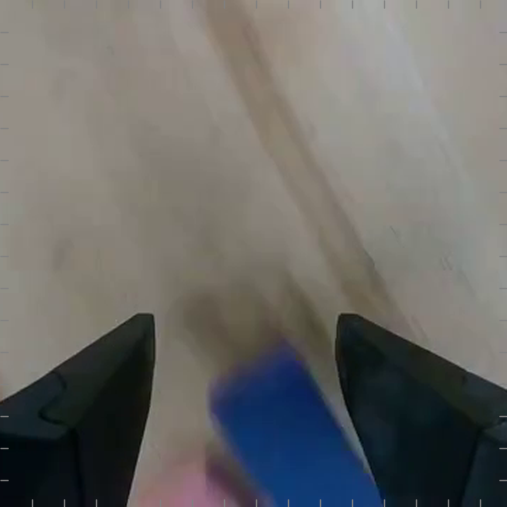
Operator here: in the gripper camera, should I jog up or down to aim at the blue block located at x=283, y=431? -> down
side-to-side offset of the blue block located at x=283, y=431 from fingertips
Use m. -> right: 0.010 metres
